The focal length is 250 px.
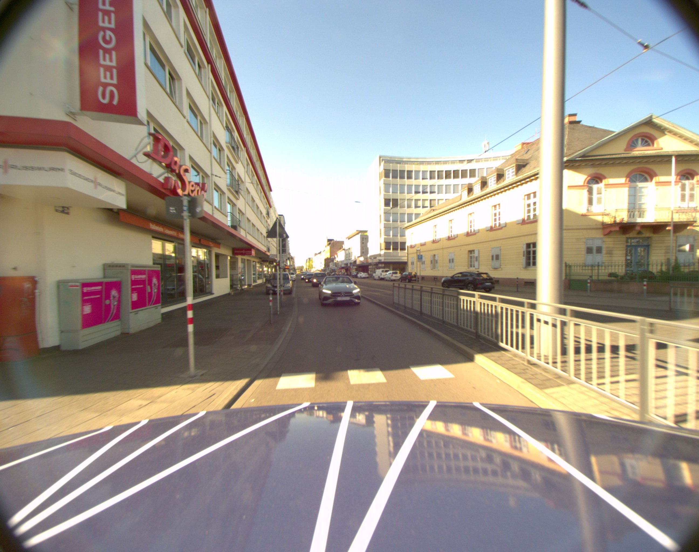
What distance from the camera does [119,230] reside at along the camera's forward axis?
21.2 ft

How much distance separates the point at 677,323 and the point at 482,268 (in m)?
18.8

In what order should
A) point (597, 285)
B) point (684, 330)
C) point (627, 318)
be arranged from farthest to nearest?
point (597, 285) > point (627, 318) > point (684, 330)

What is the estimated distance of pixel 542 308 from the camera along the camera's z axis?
13.3 ft

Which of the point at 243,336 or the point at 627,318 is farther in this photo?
the point at 627,318

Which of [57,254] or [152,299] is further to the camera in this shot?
[152,299]

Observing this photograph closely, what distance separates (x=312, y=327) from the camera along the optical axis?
25.2ft

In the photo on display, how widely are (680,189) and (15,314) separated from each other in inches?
1234

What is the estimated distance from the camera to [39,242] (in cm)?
448

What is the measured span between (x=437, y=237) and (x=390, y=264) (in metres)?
28.8

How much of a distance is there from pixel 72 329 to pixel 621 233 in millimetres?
27286

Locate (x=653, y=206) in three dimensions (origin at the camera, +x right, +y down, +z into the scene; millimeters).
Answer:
(20641, -4953, 16746)

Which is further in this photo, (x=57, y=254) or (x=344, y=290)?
(x=344, y=290)

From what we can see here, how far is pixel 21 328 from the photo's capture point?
4270 mm

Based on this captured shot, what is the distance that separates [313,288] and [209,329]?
684 inches

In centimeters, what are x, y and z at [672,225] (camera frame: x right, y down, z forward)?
(2075, -342, 1583)

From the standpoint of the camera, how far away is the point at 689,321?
7.19 meters

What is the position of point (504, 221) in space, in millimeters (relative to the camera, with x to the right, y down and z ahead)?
(13976, -5169, 22264)

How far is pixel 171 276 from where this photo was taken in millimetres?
9775

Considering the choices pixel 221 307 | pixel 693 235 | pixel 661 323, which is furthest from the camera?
pixel 693 235

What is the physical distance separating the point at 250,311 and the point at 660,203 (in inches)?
1057

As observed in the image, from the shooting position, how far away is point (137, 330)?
6.31 meters

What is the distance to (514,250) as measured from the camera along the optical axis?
847 inches
